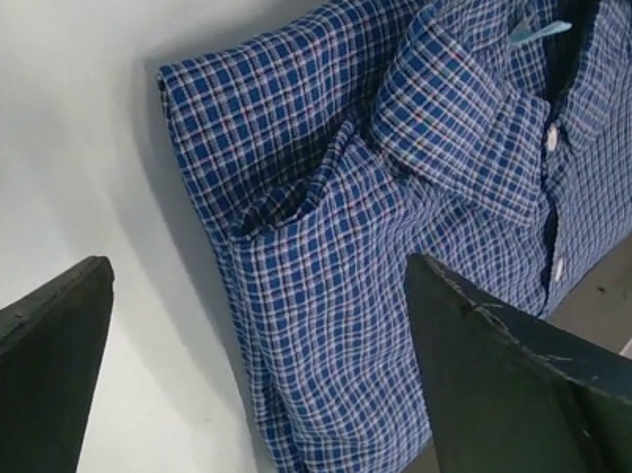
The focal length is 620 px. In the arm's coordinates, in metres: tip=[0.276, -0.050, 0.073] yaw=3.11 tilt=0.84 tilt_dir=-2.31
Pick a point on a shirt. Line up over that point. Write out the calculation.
Shirt: at (373, 132)
Spot straight below the gripper: (135, 198)
Error right in the image ≈ 0.078 m
Error up in the image ≈ 0.016 m
Image right, in the arm's axes = (cos(yaw), sin(yaw)) = (cos(3.11), sin(3.11)) = (-1.000, 0.032)
Image up, in the arm's axes = (-sin(yaw), cos(yaw)) = (-0.032, -1.000)
Move = error right × image right + error up × image up = 0.078 × (-1.000, 0.032) + 0.016 × (-0.032, -1.000) = (-0.079, -0.014) m
Target = tip + move = (0.276, -0.050) + (-0.079, -0.014) = (0.197, -0.064) m
Length of the move = √((-0.079)² + (-0.014)²) = 0.080 m
Lined up already (within 0.02 m)? 0.080 ≥ 0.02, so no
